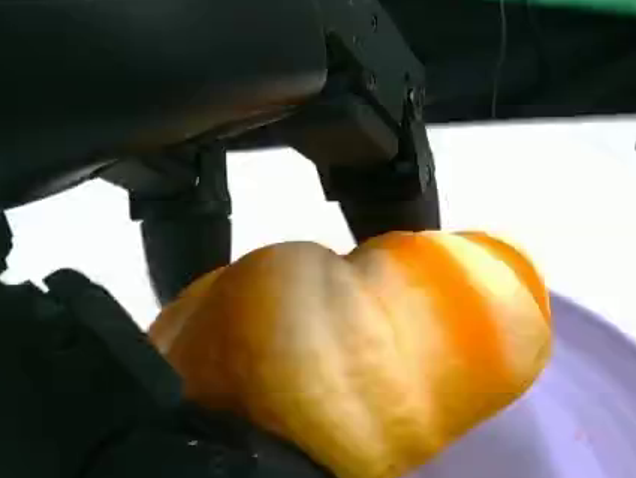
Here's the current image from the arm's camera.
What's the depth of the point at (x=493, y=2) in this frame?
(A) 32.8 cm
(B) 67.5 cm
(B) 67.5 cm
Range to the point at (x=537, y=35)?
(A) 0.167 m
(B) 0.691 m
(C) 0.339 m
(B) 0.691 m
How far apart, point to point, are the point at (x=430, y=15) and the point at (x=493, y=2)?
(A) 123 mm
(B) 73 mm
(B) 73 mm
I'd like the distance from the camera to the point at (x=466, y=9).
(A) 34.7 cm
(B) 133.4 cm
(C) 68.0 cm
(C) 68.0 cm
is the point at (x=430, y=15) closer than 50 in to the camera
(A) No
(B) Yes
(B) Yes
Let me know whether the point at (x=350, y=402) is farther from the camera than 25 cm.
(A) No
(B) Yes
(A) No
